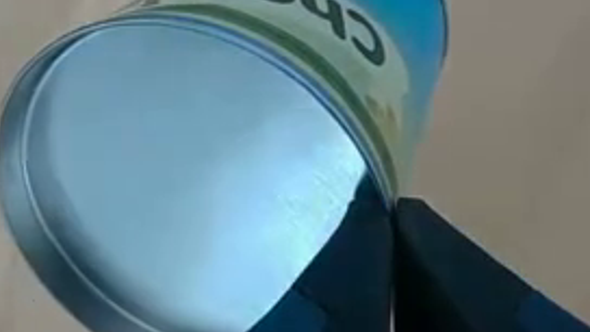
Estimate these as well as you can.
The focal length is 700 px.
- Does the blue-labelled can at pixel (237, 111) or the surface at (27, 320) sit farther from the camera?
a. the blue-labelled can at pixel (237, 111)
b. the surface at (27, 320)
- b
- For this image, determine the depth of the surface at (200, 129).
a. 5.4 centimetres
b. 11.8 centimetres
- b
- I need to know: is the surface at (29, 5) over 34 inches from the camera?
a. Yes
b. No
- b
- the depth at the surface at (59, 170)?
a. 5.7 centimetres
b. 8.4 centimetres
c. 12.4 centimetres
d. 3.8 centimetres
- c
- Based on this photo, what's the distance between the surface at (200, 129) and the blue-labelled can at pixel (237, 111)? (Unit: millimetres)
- 7 millimetres
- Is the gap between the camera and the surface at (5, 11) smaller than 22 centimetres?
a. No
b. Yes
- a
